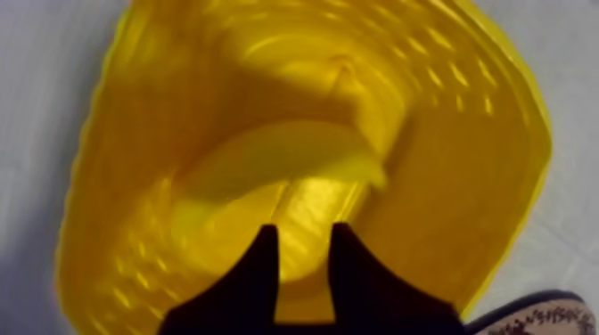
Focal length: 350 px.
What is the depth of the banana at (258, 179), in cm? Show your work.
True span ≈ 13.6 cm
Edges: (172, 210), (366, 141)
Span in pixels = √((366 - 172)² + (210 - 141)²) = 206 px
Distance = focal length × true span / span in pixels = 350 × 13.6 / 206 = 23.1 cm
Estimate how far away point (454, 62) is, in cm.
16.3
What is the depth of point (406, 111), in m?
0.21
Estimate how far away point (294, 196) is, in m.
0.23
